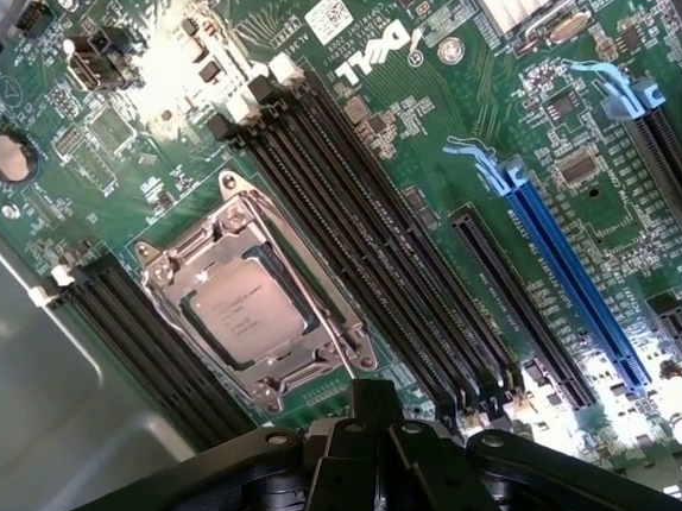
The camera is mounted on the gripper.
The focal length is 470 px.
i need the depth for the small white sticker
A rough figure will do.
about 15 centimetres
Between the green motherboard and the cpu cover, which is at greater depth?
the cpu cover
